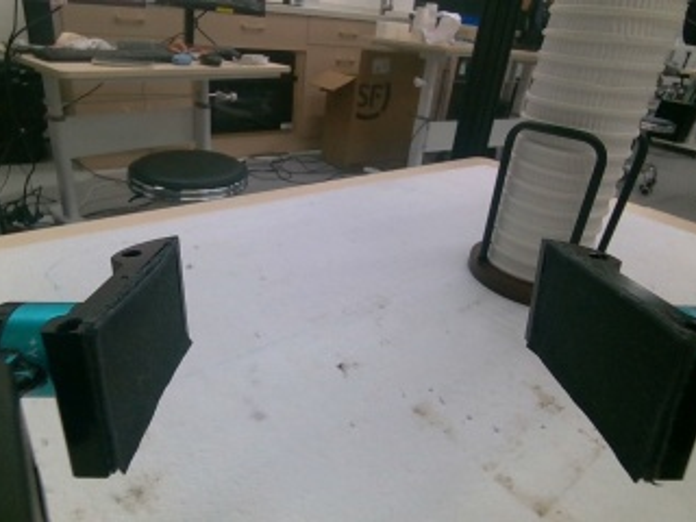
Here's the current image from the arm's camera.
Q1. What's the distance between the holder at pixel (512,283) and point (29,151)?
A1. 2526 mm

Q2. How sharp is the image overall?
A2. The image is somewhat soft and grainy, with little fine detail in the background.

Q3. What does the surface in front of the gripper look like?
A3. It is a white tabletop with some brownish stains and dark specks.

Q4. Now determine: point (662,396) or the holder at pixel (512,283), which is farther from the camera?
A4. the holder at pixel (512,283)

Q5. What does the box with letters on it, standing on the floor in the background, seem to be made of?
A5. It seems to be made of brown cardboard.

